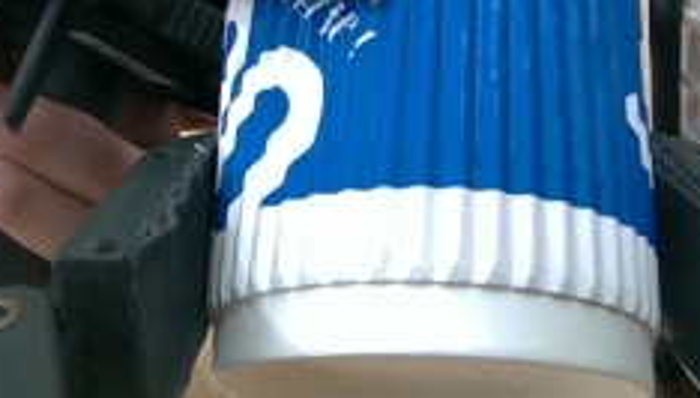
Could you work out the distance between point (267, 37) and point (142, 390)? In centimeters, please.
roughly 4.1 cm

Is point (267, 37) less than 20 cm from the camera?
yep

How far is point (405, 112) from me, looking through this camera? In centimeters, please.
roughly 6.8 cm

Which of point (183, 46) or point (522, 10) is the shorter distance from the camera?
point (522, 10)

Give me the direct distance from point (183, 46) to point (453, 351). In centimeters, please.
roughly 11.3 cm

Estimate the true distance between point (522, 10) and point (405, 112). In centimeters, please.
roughly 1.7 cm

